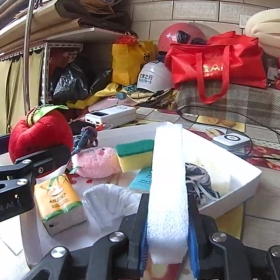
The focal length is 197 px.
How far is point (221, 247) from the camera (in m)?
0.07
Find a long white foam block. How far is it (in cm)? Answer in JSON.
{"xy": [168, 185], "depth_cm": 10.9}
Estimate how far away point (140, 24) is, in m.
1.03
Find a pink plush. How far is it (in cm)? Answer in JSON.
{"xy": [97, 162], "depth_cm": 25.9}
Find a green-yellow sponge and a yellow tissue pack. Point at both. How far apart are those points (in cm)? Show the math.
Green-yellow sponge: at (135, 155), depth ≈ 25.4 cm
Yellow tissue pack: at (59, 204), depth ≈ 18.4 cm
Difference in the image plane ≈ 9.2 cm
Depth difference = 25.4 - 18.4 = 7.0 cm
Total distance = sqrt(difference in the image plane^2 + depth difference^2) = sqrt(9.2^2 + 7.0^2) = 11.6 cm
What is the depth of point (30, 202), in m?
0.09
